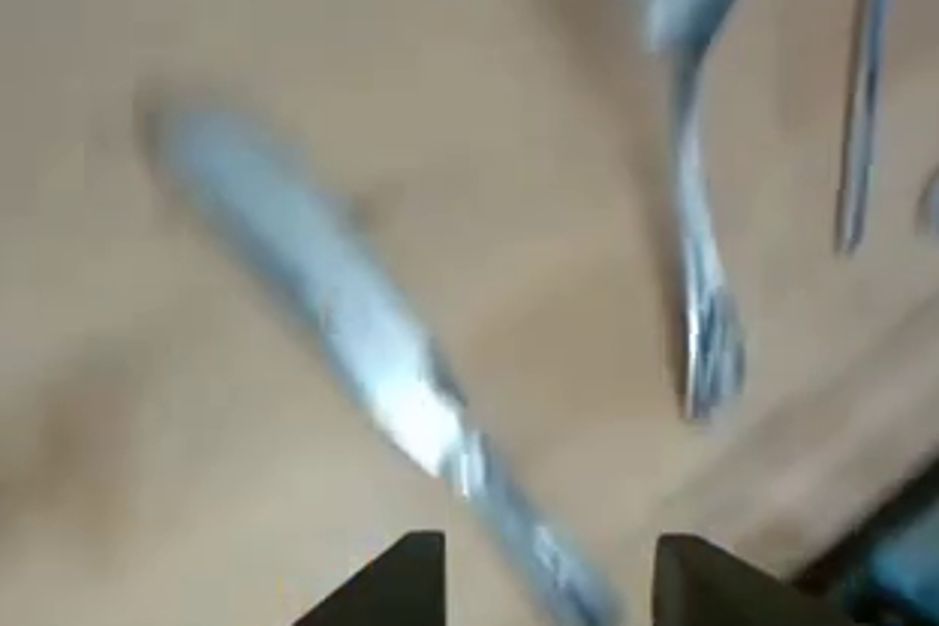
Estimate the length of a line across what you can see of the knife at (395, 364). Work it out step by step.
Physical size: about 2.2 cm
Opposite edges: (353, 400), (430, 336)
Apparent size = sqrt((430 - 353)^2 + (400 - 336)^2) = 100 px
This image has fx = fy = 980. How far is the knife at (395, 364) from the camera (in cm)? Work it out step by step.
Depth = focal length * physical size / apparent size = 980 * 2.2 / 100 = 21.6 cm
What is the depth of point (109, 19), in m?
0.153
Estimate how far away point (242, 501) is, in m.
0.212
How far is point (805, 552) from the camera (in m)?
0.381
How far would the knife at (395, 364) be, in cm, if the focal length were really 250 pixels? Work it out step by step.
Depth = focal length * physical size / apparent size = 250 * 2.2 / 100 = 5.5 cm
